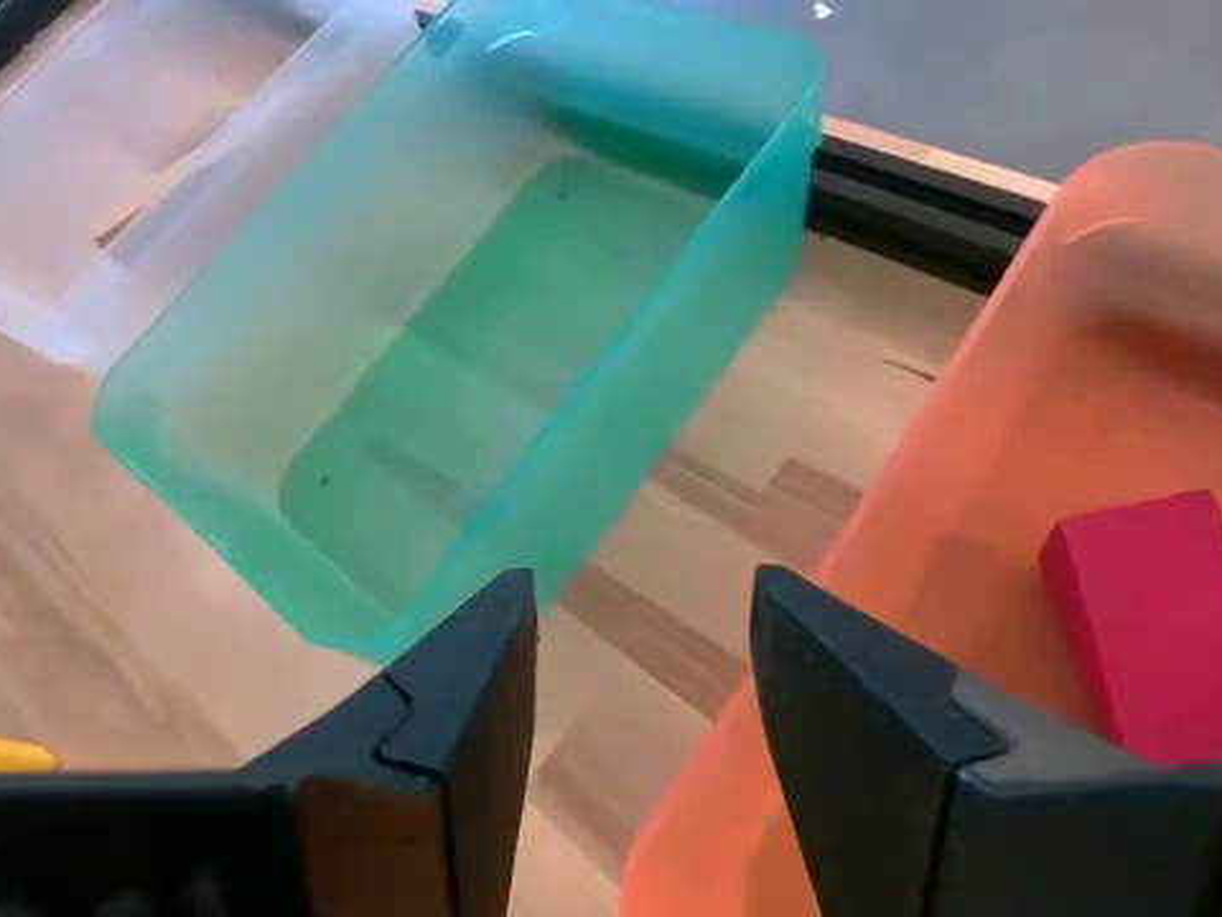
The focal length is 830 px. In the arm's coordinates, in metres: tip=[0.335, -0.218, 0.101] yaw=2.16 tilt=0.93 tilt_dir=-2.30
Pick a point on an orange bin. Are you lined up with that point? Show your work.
Orange bin: pixel (1067, 459)
Where the gripper would land, going straight down: (761, 756)
Error right in the image ≈ 0.084 m
Error up in the image ≈ 0.065 m
Image right, in the arm's axes = (cos(yaw), sin(yaw)) = (cos(2.16), sin(2.16)) = (-0.556, 0.831)
Image up, in the arm's axes = (-sin(yaw), cos(yaw)) = (-0.831, -0.556)
Move = error right × image right + error up × image up = 0.084 × (-0.556, 0.831) + 0.065 × (-0.831, -0.556) = (-0.101, 0.034) m
Target = tip + move = (0.335, -0.218) + (-0.101, 0.034) = (0.234, -0.184) m
Length of the move = √((-0.101)² + 0.034²) = 0.107 m
Lined up (within 0.02 m)? 0.107 ≥ 0.02, so no
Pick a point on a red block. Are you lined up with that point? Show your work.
Red block: pixel (1157, 625)
Where the gripper would land, going straight down: (761, 756)
Error right in the image ≈ 0.085 m
Error up in the image ≈ 0.017 m
Image right, in the arm's axes = (cos(yaw), sin(yaw)) = (cos(2.16), sin(2.16)) = (-0.556, 0.831)
Image up, in the arm's axes = (-sin(yaw), cos(yaw)) = (-0.831, -0.556)
Move = error right × image right + error up × image up = 0.085 × (-0.556, 0.831) + 0.017 × (-0.831, -0.556) = (-0.061, 0.061) m
Target = tip + move = (0.335, -0.218) + (-0.061, 0.061) = (0.274, -0.157) m
Length of the move = √((-0.061)² + 0.061²) = 0.086 m
Lined up (within 0.02 m)? 0.086 ≥ 0.02, so no
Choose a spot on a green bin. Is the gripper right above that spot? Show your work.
Green bin: pixel (484, 383)
Where the gripper would land, going straight down: (761, 756)
Error right in the image ≈ -0.075 m
Error up in the image ≈ 0.120 m
Image right, in the arm's axes = (cos(yaw), sin(yaw)) = (cos(2.16), sin(2.16)) = (-0.556, 0.831)
Image up, in the arm's axes = (-sin(yaw), cos(yaw)) = (-0.831, -0.556)
Move = error right × image right + error up × image up = -0.075 × (-0.556, 0.831) + 0.120 × (-0.831, -0.556) = (-0.058, -0.129) m
Target = tip + move = (0.335, -0.218) + (-0.058, -0.129) = (0.277, -0.347) m
Length of the move = √((-0.058)² + (-0.129)²) = 0.141 m
Lined up (within 0.02 m)? 0.141 ≥ 0.02, so no
